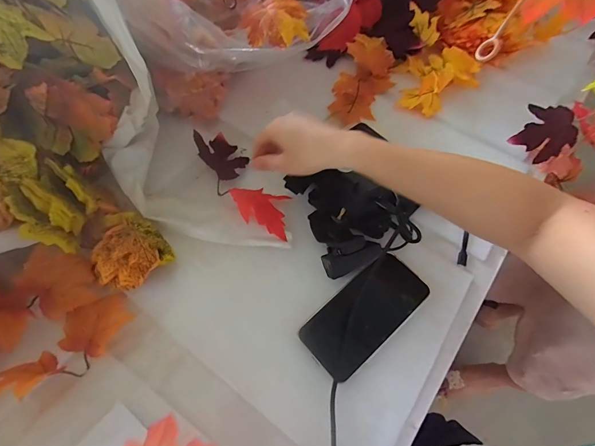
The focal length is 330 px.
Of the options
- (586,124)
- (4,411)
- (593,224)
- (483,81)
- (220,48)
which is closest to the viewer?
(593,224)

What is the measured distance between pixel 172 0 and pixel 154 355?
39.9 centimetres

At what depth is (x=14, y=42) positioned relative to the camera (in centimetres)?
30.2

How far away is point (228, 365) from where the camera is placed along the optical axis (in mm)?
348

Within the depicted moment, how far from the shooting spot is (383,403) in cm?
34.1

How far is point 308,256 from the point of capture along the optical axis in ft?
1.356

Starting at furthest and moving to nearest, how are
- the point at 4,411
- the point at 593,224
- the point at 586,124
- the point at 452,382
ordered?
the point at 452,382, the point at 586,124, the point at 4,411, the point at 593,224

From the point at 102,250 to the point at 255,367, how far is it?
8.57 inches

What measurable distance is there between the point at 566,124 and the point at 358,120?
30.5 centimetres

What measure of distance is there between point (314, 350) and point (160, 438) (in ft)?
0.542

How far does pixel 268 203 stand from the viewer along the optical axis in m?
0.446

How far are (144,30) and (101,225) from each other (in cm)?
25.4

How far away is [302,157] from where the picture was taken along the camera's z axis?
0.354 metres

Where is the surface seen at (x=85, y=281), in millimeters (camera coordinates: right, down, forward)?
(-244, 68, 366)

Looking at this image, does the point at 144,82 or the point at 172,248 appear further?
the point at 172,248

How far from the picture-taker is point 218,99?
53.5 cm

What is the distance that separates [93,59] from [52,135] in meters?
0.103

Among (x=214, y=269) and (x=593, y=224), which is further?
(x=214, y=269)

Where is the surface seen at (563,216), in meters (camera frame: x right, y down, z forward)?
(0.226, -0.005, 0.283)

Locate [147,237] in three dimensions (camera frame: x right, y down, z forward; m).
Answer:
(-0.179, 0.018, 0.382)

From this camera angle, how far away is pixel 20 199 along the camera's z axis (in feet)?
1.125

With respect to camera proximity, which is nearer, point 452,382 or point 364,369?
point 364,369

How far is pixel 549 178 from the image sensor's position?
52.0 cm
